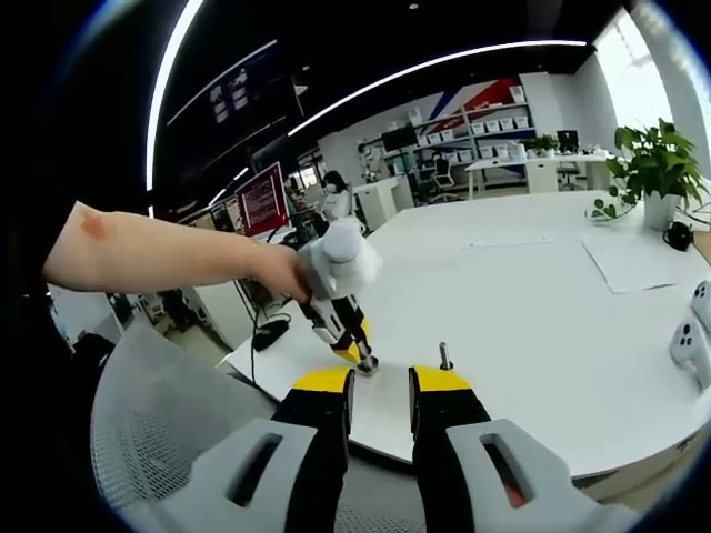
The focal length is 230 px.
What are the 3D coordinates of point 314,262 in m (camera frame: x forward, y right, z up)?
(0.232, -0.058, 0.002)

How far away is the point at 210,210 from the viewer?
4211 millimetres

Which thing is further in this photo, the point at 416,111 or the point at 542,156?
the point at 416,111

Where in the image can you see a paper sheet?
(644, 261)

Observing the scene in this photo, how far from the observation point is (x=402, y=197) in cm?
408.1

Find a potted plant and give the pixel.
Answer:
[656, 167]

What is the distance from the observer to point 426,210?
1196 mm

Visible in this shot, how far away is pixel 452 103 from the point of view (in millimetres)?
4129

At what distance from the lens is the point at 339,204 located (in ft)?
8.706

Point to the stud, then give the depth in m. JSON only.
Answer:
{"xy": [444, 355], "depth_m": 0.309}

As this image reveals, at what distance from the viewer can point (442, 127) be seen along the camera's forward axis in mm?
4505

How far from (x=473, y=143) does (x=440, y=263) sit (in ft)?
16.071

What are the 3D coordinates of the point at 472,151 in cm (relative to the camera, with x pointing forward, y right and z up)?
(435.7, 219.6, 247.0)

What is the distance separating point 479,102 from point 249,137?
204.91 inches

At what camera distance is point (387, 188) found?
379.1cm

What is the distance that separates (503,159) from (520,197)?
7.156ft

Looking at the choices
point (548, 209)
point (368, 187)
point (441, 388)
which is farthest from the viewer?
point (368, 187)

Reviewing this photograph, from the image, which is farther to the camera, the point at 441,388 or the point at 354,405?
the point at 354,405

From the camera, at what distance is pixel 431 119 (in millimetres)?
4537

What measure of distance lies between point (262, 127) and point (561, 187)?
4.364 metres
